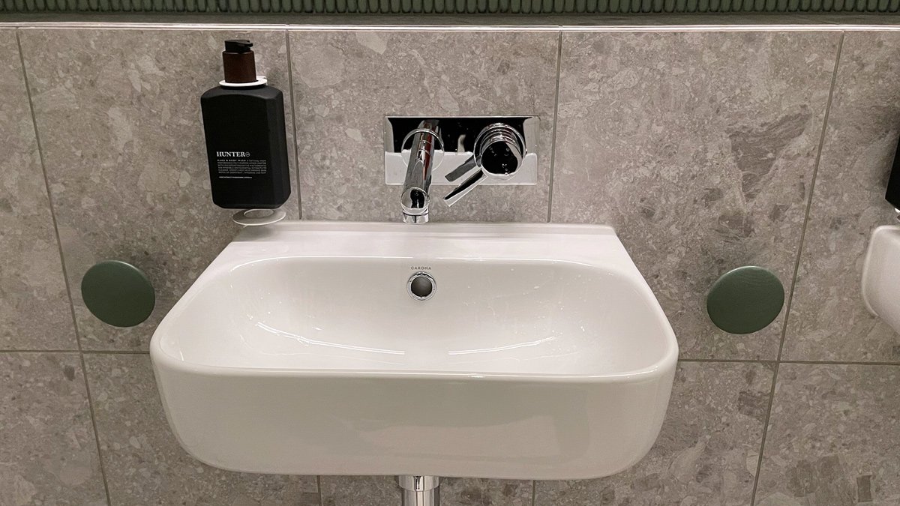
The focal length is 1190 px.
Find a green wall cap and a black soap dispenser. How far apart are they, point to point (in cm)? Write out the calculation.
Green wall cap: at (745, 300), depth ~ 141.1 cm
Black soap dispenser: at (244, 135), depth ~ 130.7 cm
Difference across the image ~ 60.6 cm
Depth difference = 141.1 - 130.7 = 10.4 cm
Distance = sqrt(difference across the image**2 + depth difference**2) = sqrt(60.6**2 + 10.4**2) = 61.5 cm
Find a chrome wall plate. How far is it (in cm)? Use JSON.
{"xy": [456, 147], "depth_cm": 136.0}
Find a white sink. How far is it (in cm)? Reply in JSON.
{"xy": [409, 362], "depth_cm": 131.9}
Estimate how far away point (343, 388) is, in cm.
111.5
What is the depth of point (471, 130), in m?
1.352
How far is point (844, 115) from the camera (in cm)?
134.6
